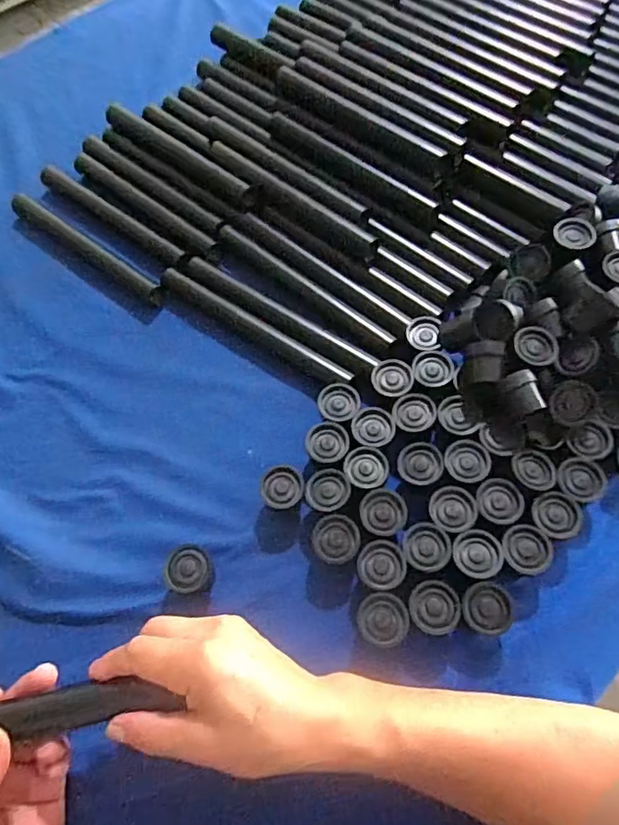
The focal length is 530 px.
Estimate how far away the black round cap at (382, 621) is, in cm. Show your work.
Edge pixels: (382, 592), (382, 648)
Real size ≈ 4.1 cm
Apparent size = 648 - 592 = 56 px
Depth = focal length * real size / apparent size = 530 * 4.1 / 56 = 38.8 cm
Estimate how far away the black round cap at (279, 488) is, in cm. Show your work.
Edge pixels: (282, 466), (282, 510)
Real size ≈ 3.7 cm
Apparent size = 510 - 466 = 44 px
Depth = focal length * real size / apparent size = 530 * 3.7 / 44 = 44.6 cm
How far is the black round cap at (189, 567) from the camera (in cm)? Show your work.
Edge pixels: (189, 545), (189, 595)
Real size ≈ 3.9 cm
Apparent size = 595 - 545 = 50 px
Depth = focal length * real size / apparent size = 530 * 3.9 / 50 = 41.3 cm
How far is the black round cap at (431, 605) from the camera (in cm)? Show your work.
Edge pixels: (434, 580), (434, 636)
Real size ≈ 4.1 cm
Apparent size = 636 - 580 = 56 px
Depth = focal length * real size / apparent size = 530 * 4.1 / 56 = 38.8 cm
